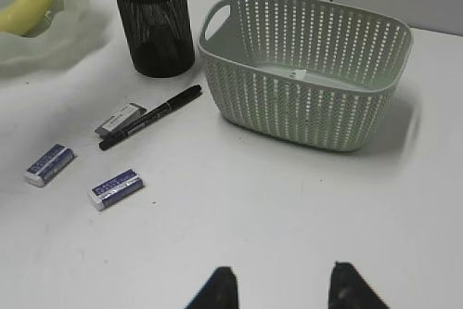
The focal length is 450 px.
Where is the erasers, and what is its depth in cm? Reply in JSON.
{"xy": [116, 186], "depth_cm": 43.1}
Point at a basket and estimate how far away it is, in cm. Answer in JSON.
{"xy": [307, 101], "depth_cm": 42.9}
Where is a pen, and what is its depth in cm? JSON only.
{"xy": [148, 117], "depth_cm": 50.2}
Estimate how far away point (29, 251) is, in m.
0.397
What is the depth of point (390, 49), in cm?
51.0
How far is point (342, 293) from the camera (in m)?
0.101
